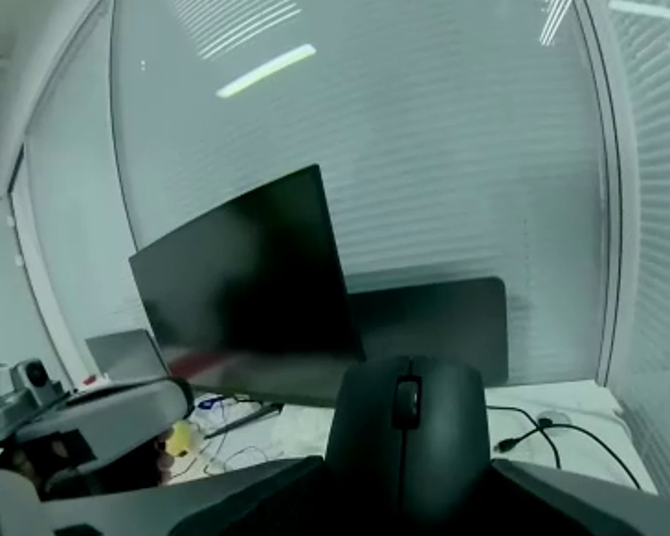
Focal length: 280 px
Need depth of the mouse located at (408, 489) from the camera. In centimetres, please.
7.1

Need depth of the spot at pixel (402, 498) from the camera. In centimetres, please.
7.0

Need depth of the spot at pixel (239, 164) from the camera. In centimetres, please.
66.2

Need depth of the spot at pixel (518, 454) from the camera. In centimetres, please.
29.2

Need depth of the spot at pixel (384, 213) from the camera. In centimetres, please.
53.5

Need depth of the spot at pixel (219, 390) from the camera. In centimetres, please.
60.0

